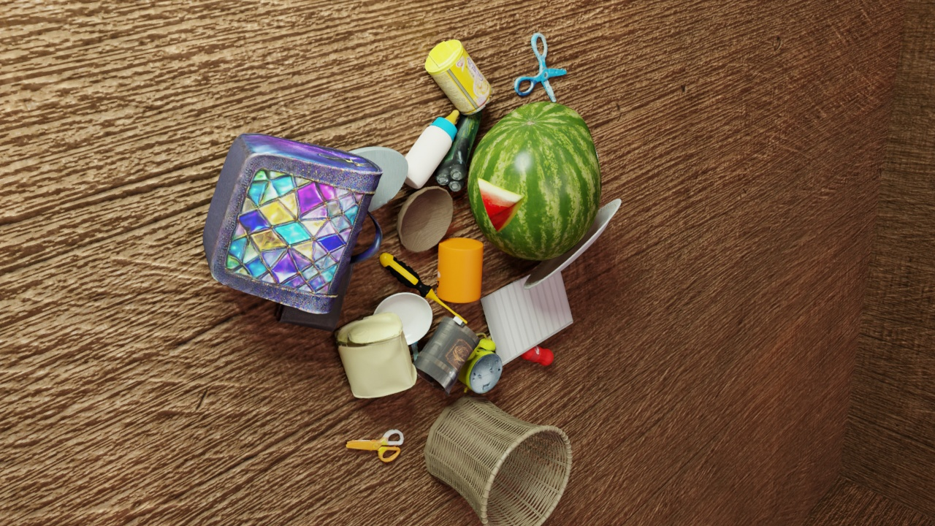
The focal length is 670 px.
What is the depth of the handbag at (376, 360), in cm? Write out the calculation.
Edges: (364, 317), (389, 395)
Actual size ≈ 13.3 cm
Size in pixels = √((389 − 364)² + (395 − 317)²) = 82 px
Depth = focal length × actual size ÷ size in pixels = 670 × 13.3 ÷ 82 = 108.7 cm
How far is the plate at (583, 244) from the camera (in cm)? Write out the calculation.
Edges: (527, 289), (621, 203)
Actual size ≈ 23.7 cm
Size in pixels = √((621 − 527)² + (289 − 203)²) = 127 px
Depth = focal length × actual size ÷ size in pixels = 670 × 23.7 ÷ 127 = 125.0 cm
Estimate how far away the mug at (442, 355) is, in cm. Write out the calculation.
Edges: (465, 324), (428, 380)
Actual size ≈ 12.1 cm
Size in pixels = √((465 − 428)² + (380 − 324)²) = 67 px
Depth = focal length × actual size ÷ size in pixels = 670 × 12.1 ÷ 67 = 121.0 cm
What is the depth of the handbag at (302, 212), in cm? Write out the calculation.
Edges: (310, 144), (259, 297)
Actual size ≈ 21.4 cm
Size in pixels = √((310 − 259)² + (297 − 144)²) = 161 px
Depth = focal length × actual size ÷ size in pixels = 670 × 21.4 ÷ 161 = 89.1 cm
